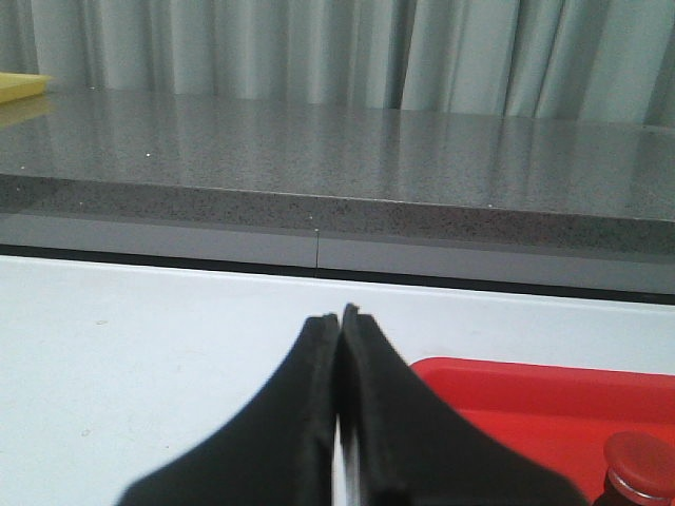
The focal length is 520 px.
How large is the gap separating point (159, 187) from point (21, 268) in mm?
176

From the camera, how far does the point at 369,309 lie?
0.52 meters

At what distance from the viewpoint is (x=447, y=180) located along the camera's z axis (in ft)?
2.02

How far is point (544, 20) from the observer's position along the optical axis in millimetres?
1028

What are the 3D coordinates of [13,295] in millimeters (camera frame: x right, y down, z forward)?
(-318, 65, 511)

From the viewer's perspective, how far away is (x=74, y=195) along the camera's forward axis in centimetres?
55.8

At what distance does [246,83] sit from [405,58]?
342 millimetres

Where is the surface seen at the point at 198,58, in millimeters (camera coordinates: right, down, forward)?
(-301, -369, 1121)

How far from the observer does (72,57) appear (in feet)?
3.73

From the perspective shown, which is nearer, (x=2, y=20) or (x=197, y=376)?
(x=197, y=376)

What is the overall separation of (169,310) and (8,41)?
0.96 meters

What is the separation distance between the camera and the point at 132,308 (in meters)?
0.50

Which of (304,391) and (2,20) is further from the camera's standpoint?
(2,20)

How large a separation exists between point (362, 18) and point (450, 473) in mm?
1113

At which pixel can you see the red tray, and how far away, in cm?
(527, 395), 38.5 cm

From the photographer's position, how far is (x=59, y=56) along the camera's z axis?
3.678 feet

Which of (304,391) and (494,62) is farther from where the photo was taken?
(494,62)

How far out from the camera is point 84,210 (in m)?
0.56
